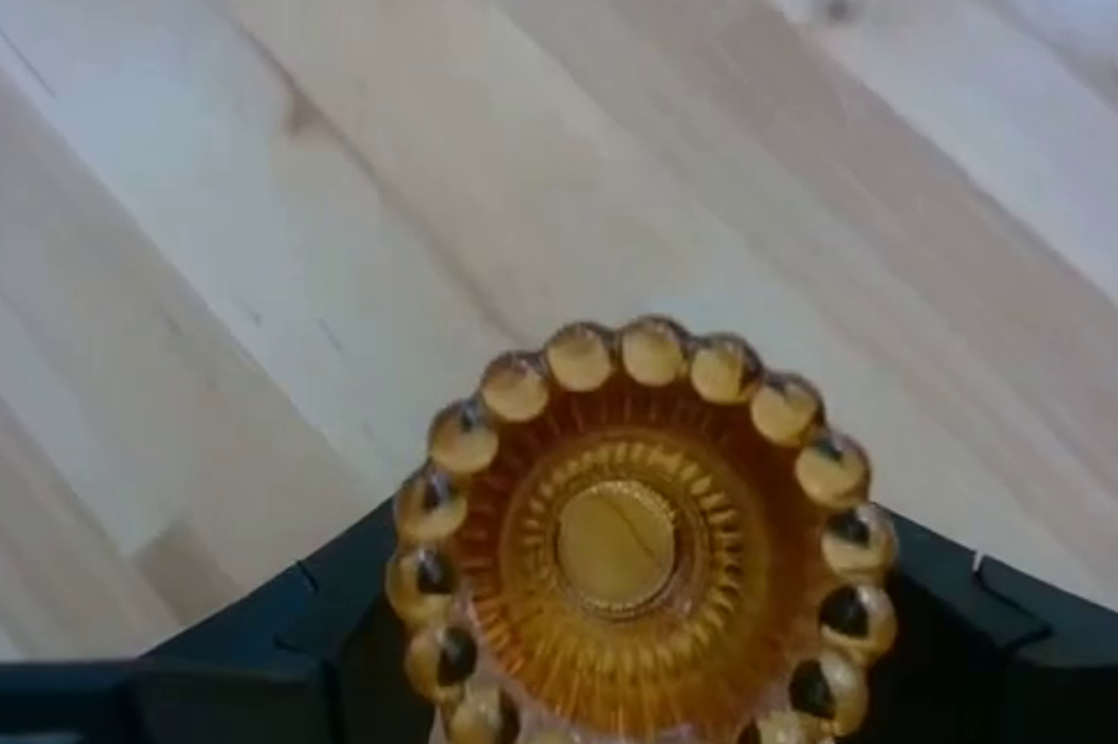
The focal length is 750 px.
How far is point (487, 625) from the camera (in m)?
0.077
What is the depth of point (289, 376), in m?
0.144
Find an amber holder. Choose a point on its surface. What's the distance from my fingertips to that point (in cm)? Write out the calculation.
Where the fingertips would meet: at (632, 511), depth ~ 10.9 cm
Amber holder: at (646, 553), depth ~ 8.3 cm
Ahead = object depth - fingertip depth = 8.3 - 10.9 = -2.6 cm
Right of the fingertips ~ -0.1 cm
Down from the fingertips ~ 0.0 cm
Total distance = sqrt(ahead**2 + right**2 + down**2) = sqrt((-2.6)**2 + (-0.1)**2 + 0.0**2) = 2.6 cm
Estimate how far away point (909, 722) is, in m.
0.073
